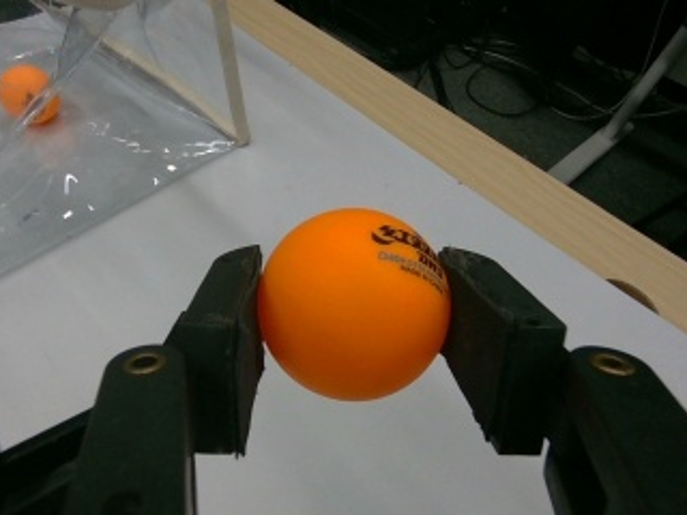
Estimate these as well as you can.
**Question:** What's the depth of pixel [505, 134] in this frame? Answer in a sentence.
**Answer:** The estimated depth of pixel [505, 134] from the camera is 1494 mm.

**Question:** How far is the orange ball at [353, 301] from where the picture was taken? Answer in a sentence.
**Answer:** The orange ball at [353, 301] appears at a camera distance of 79 mm.

